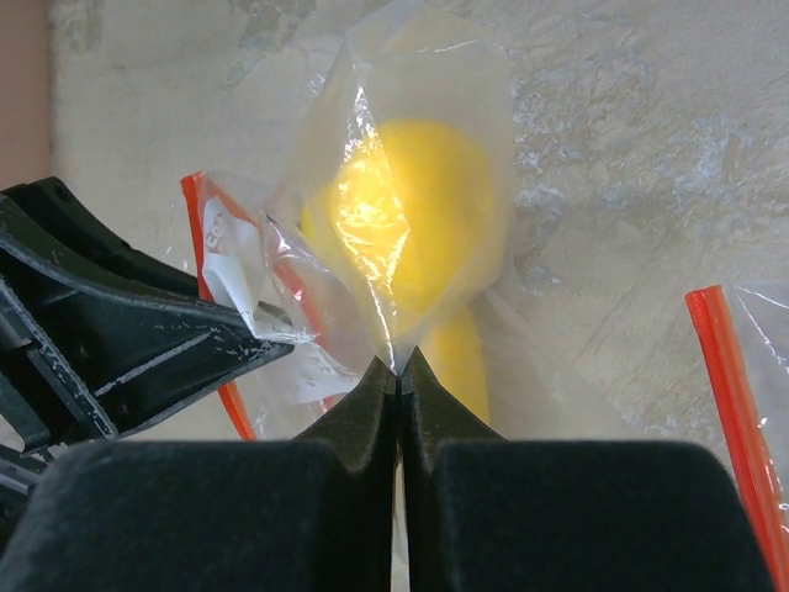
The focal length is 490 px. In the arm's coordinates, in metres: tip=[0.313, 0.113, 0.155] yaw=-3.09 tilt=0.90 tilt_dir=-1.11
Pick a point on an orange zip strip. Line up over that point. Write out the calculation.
Orange zip strip: at (757, 480)
Spot straight below the gripper: (514, 309)
Gap right in the picture ≈ 0.105 m
Gap up in the picture ≈ -0.047 m
Picture right, in the arm's axes = (cos(yaw), sin(yaw)) = (cos(-3.09), sin(-3.09)) = (-0.999, -0.052)
Picture up, in the arm's axes = (-sin(yaw), cos(yaw)) = (0.052, -0.999)
Move = gap right × picture right + gap up × picture up = 0.105 × (-0.999, -0.052) + (-0.047) × (0.052, -0.999) = (-0.107, 0.041) m
Goal = tip + move = (0.313, 0.113) + (-0.107, 0.041) = (0.206, 0.154) m
Length of the move = √((-0.107)² + 0.041²) = 0.115 m
Lined up to begin with (within 0.02 m)? 0.115 ≥ 0.02, so no
